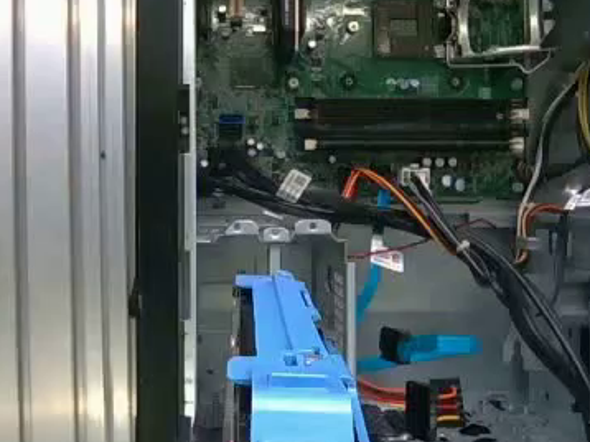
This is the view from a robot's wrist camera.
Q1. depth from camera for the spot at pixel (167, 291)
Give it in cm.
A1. Around 29.2 centimetres

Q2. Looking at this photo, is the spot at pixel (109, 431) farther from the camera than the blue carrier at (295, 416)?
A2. Yes

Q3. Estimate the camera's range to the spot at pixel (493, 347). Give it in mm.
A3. Around 489 millimetres

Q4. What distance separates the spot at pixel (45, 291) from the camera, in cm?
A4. Around 46.0 centimetres

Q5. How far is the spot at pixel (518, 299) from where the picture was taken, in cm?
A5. Around 37.9 centimetres

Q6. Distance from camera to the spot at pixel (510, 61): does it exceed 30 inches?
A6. No

